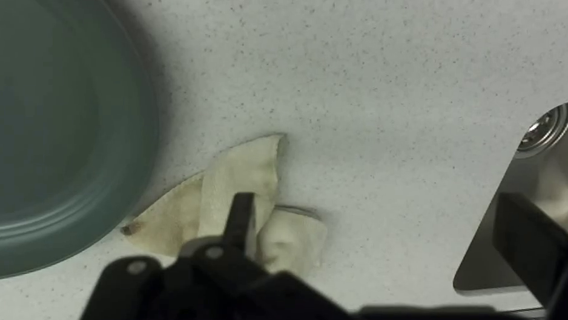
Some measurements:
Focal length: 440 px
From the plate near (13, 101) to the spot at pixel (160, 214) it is 129 millimeters.
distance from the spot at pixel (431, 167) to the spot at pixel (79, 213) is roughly 304 millimeters
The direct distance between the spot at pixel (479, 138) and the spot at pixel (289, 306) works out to 374 millimeters.
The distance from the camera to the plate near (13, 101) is 288 millimeters.
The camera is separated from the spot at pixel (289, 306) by 89 millimeters.
